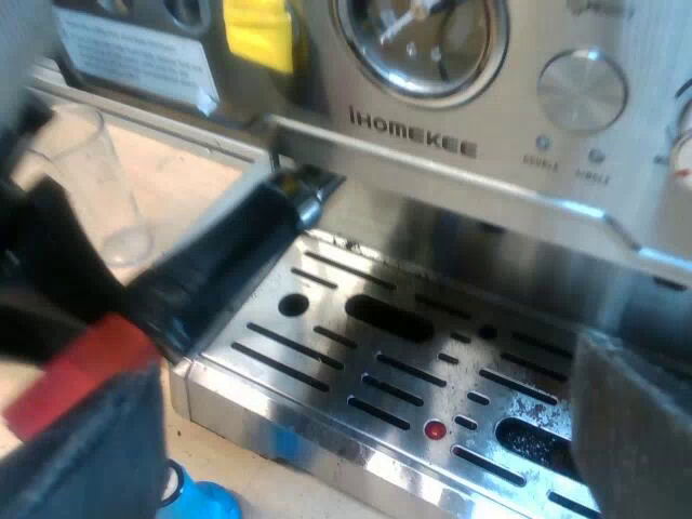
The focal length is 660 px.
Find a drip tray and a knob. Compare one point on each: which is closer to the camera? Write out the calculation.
Drip tray: at (390, 383), depth ≈ 35.7 cm
Knob: at (582, 87), depth ≈ 15.2 cm
Comparison: 15.2 < 35.7
Closer to the camera: knob
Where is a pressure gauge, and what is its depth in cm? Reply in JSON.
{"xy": [434, 51], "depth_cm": 16.5}
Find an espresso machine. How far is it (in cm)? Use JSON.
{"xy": [460, 345], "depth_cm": 36.9}
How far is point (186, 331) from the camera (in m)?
0.217
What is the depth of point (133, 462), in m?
0.090
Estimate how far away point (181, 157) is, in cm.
59.6
